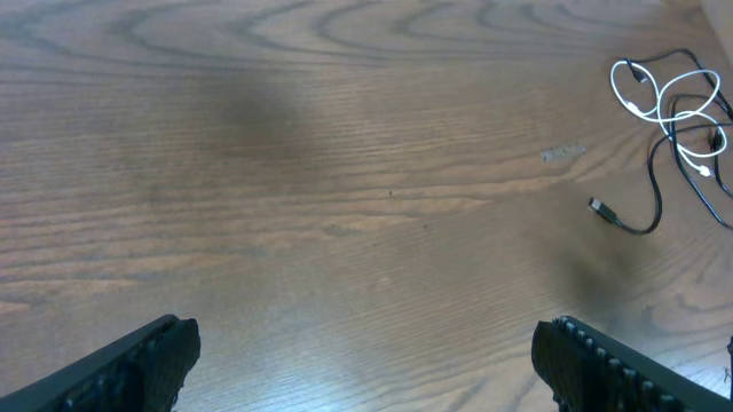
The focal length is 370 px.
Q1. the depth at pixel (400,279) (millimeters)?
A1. Estimated at 383 mm.

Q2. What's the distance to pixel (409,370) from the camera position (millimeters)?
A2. Approximately 362 mm.

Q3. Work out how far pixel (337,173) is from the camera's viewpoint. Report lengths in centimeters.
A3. 39.4 cm, roughly.

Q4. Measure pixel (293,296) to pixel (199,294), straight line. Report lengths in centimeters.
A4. Estimated: 8.1 cm.

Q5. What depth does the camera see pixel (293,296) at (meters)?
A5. Maybe 0.347 m.

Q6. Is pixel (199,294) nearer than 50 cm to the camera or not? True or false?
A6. True

